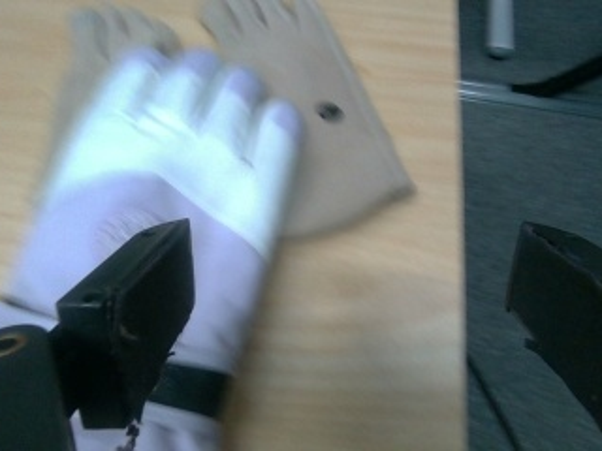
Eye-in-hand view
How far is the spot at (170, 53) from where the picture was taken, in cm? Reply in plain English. Along the camera's viewing axis, the spot at (170, 53) is 29.1 cm out.
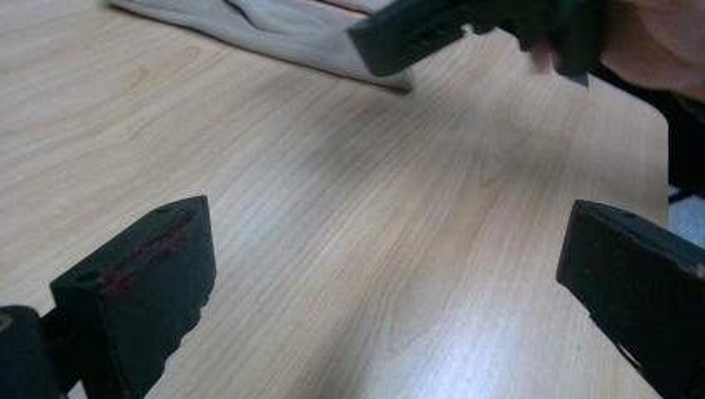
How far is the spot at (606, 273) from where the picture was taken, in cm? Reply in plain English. Along the camera's viewing axis, the spot at (606, 273) is 7.5 cm out.
